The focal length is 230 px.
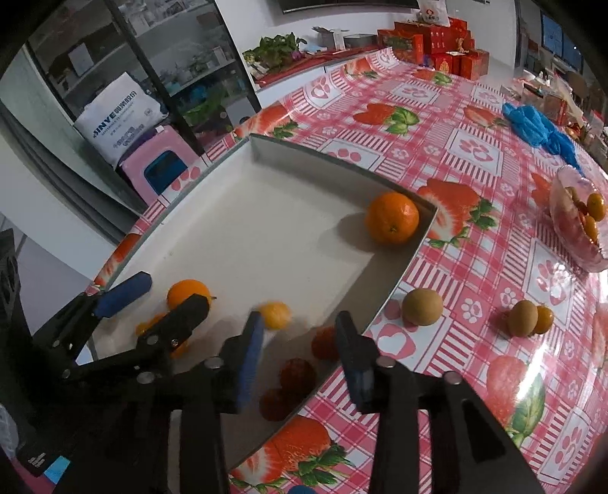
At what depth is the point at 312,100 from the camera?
0.965 ft

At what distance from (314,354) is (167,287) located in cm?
15.9

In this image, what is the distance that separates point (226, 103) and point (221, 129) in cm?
17.4

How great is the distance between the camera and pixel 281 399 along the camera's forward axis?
4.87 inches

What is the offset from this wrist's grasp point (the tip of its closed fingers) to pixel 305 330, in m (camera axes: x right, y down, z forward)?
(0.004, 0.013, 0.030)

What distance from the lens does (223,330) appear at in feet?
0.566

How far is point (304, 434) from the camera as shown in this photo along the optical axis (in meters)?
0.126

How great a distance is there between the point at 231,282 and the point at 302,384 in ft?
0.343

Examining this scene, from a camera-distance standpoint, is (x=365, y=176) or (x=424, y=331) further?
(x=365, y=176)

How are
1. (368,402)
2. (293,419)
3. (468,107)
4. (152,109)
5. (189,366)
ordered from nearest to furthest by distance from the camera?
(368,402)
(293,419)
(189,366)
(468,107)
(152,109)

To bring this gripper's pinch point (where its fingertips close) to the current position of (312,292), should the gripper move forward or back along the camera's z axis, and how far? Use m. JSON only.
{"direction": "forward", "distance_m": 0.042}

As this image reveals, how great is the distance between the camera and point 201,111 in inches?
42.72

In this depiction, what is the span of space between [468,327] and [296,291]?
0.134 meters

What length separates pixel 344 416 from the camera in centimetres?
12.7

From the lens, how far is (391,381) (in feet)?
0.216

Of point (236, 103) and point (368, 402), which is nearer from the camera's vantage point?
point (368, 402)

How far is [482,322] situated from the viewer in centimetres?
12.8

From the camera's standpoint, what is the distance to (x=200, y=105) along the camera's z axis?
1.055 meters

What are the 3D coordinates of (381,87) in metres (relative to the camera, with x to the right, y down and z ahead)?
(0.147, -0.302, 0.310)

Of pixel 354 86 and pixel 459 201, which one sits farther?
pixel 354 86

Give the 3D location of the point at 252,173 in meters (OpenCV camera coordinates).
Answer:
(-0.052, -0.098, 0.251)

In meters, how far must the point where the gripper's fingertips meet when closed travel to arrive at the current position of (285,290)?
0.051

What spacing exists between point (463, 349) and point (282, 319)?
133mm

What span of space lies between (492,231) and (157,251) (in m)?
0.336

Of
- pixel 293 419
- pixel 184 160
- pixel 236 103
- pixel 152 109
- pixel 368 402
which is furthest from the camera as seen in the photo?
pixel 236 103

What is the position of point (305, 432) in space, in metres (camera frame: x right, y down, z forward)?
(0.005, 0.117, 0.127)

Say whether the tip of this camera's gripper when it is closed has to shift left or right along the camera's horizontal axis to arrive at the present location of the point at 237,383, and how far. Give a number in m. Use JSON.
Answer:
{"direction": "left", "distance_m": 0.022}
